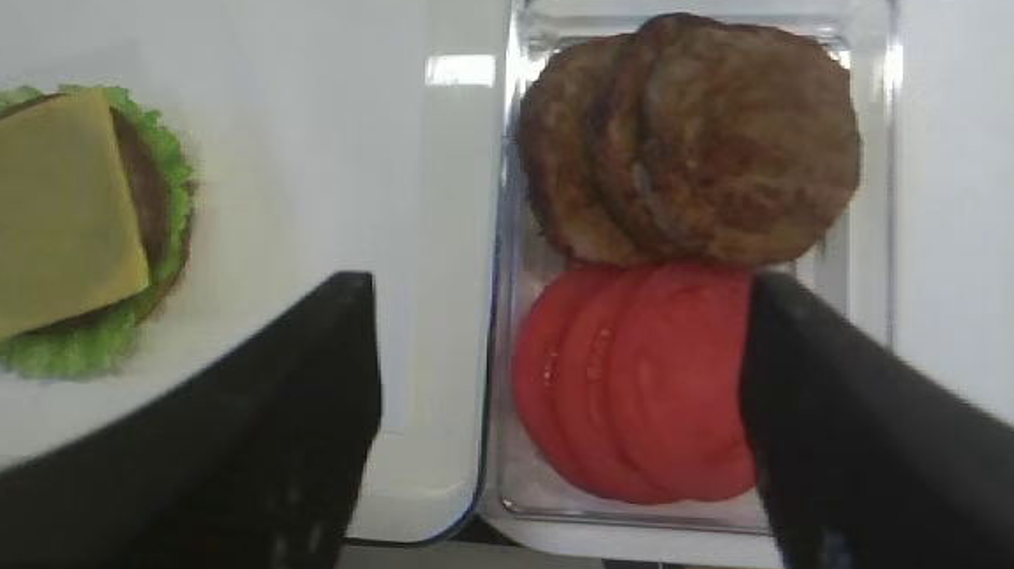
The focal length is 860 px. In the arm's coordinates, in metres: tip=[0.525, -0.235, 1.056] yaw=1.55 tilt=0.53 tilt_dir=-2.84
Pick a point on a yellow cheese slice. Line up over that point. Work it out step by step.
Yellow cheese slice: at (71, 258)
Where the gripper would land: (652, 295)
Error right in the image: about -0.214 m
Error up in the image: about 0.013 m
Image right, in the arm's axes = (cos(yaw), sin(yaw)) = (cos(1.55), sin(1.55)) = (0.021, 1.000)
Image up, in the arm's axes = (-sin(yaw), cos(yaw)) = (-1.000, 0.021)
Move = error right * image right + error up * image up = -0.214 * (0.021, 1.000) + 0.013 * (-1.000, 0.021) = (-0.017, -0.214) m
New position = tip + move = (0.525, -0.235) + (-0.017, -0.214) = (0.508, -0.449) m
Distance to move = sqrt((-0.017)^2 + (-0.214)^2) = 0.215 m
Lined up before the move (within 0.02 m)? 0.215 >= 0.02, so no
